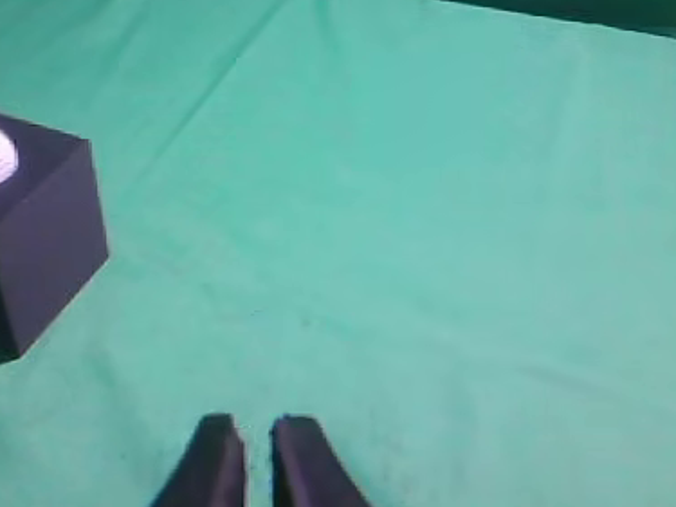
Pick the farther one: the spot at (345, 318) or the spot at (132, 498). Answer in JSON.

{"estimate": "spot at (345, 318)"}

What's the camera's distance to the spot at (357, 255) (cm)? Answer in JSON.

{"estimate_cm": 50.2}

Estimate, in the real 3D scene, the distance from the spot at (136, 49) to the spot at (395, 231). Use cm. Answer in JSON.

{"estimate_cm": 27.6}

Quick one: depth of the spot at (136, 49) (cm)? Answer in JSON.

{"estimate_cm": 66.2}

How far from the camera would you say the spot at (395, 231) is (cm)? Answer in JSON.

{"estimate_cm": 51.8}

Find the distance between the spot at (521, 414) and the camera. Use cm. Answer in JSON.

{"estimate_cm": 42.7}

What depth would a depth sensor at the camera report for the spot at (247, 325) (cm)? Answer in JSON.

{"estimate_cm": 46.1}

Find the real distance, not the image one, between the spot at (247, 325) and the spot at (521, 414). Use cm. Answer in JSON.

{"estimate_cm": 14.1}

